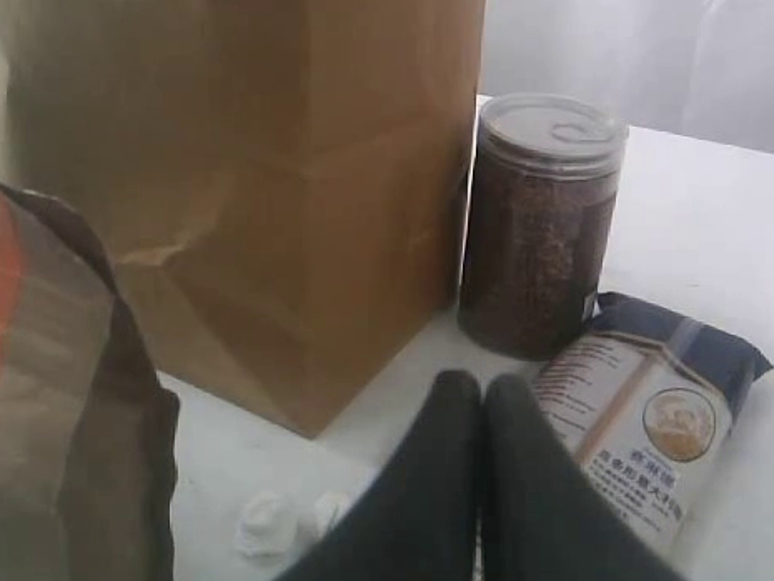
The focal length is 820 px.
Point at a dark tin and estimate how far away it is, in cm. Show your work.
Position in the image: (540, 227)
Opposite edges: (528, 359), (556, 95)
Size in the image = sqrt((556 - 528)^2 + (359 - 95)^2) = 265 px
True size: about 13.8 cm
Depth = focal length * true size / size in the image = 820 * 13.8 / 265 = 42.7 cm
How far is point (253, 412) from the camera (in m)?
0.379
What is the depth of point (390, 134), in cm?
34.6
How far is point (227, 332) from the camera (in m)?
0.360
